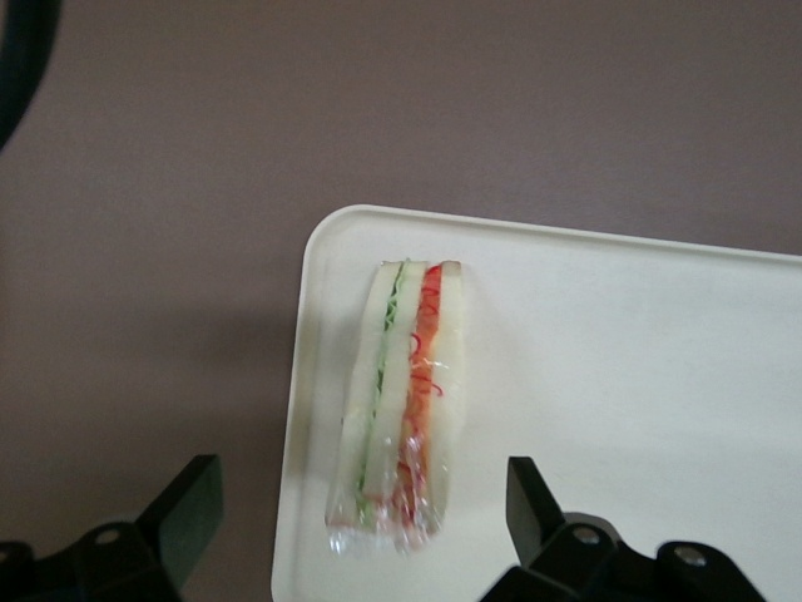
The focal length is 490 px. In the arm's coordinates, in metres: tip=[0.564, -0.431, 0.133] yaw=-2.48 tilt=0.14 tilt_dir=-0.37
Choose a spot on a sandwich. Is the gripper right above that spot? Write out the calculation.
Sandwich: at (405, 408)
Going straight down, the gripper lands at: (383, 423)
Error right in the picture ≈ 0.009 m
Error up in the picture ≈ 0.005 m
Picture right, in the arm's axes = (cos(yaw), sin(yaw)) = (cos(-2.48), sin(-2.48)) = (-0.789, -0.614)
Picture up, in the arm's axes = (-sin(yaw), cos(yaw)) = (0.614, -0.789)
Move = error right · picture right + error up · picture up = 0.009 · (-0.789, -0.614) + 0.005 · (0.614, -0.789) = (-0.004, -0.009) m
New position = tip + move = (0.564, -0.431) + (-0.004, -0.009) = (0.560, -0.440) m
Distance to move = √((-0.004)² + (-0.009)²) = 0.010 m
Lined up (within 0.02 m)? 0.010 < 0.02, so yes
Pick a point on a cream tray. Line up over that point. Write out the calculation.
Cream tray: at (625, 376)
Going straight down, the gripper lands at: (383, 423)
Error right in the picture ≈ 0.134 m
Error up in the picture ≈ 0.005 m
Picture right, in the arm's axes = (cos(yaw), sin(yaw)) = (cos(-2.48), sin(-2.48)) = (-0.789, -0.614)
Picture up, in the arm's axes = (-sin(yaw), cos(yaw)) = (0.614, -0.789)
Move = error right · picture right + error up · picture up = 0.134 · (-0.789, -0.614) + 0.005 · (0.614, -0.789) = (-0.103, -0.086) m
New position = tip + move = (0.564, -0.431) + (-0.103, -0.086) = (0.461, -0.517) m
Distance to move = √((-0.103)² + (-0.086)²) = 0.134 m
Already lined up (within 0.02 m)? 0.134 ≥ 0.02, so no
